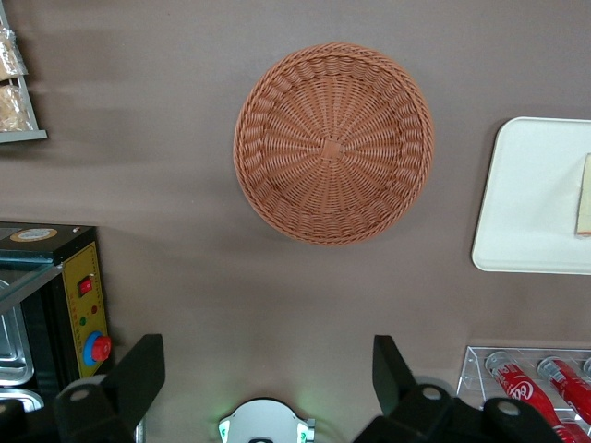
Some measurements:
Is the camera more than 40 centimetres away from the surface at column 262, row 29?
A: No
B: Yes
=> B
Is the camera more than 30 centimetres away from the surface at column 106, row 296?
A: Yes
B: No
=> A
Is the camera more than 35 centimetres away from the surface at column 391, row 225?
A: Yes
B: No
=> A
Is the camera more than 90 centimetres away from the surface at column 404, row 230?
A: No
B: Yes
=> A
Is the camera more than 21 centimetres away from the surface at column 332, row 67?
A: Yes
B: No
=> A
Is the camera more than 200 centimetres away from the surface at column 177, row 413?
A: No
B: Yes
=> A
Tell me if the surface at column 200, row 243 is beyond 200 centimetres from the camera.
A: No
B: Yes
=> A
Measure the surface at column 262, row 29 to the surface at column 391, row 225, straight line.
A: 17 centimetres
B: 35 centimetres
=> B
